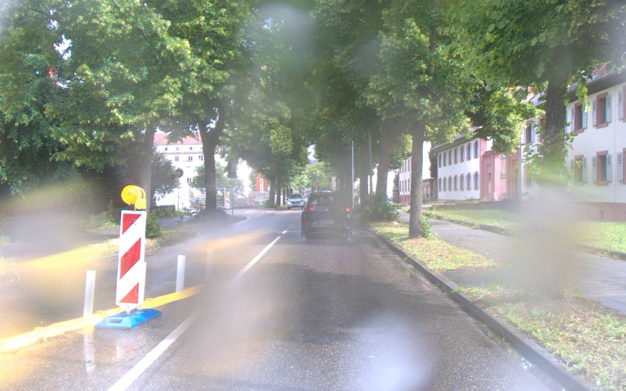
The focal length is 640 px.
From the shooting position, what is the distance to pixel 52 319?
727cm

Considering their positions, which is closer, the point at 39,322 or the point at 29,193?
the point at 39,322

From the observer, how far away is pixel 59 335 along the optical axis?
6.99 m

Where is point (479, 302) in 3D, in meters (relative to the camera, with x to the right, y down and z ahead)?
(2.19, 1.34, 8.35)

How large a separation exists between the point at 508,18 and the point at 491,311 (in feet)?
11.3

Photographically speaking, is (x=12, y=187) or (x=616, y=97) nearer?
(x=12, y=187)

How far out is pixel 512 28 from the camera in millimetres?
7653

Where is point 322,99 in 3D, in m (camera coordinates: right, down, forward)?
(0.60, -5.46, 38.08)

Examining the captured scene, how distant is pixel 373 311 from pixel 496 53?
3.52m

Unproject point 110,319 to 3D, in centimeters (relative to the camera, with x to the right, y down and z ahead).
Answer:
(-230, 135, 741)

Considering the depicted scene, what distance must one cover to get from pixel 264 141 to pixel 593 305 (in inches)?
2413

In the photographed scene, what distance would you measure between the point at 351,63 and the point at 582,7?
63.6 feet

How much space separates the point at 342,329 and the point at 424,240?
1099 centimetres

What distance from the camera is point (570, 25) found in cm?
703

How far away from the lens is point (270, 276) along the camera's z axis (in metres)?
11.3

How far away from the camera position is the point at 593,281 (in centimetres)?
972

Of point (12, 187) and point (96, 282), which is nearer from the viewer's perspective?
point (96, 282)

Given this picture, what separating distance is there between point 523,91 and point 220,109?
82.1 ft

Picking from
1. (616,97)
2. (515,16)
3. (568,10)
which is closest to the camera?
(568,10)

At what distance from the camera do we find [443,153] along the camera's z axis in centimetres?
7933

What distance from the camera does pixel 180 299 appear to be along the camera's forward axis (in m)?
9.29

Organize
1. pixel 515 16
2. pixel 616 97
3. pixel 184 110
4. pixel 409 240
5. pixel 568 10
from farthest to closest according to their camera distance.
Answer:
pixel 616 97 > pixel 184 110 > pixel 409 240 > pixel 515 16 > pixel 568 10

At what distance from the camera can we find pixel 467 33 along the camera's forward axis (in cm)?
941
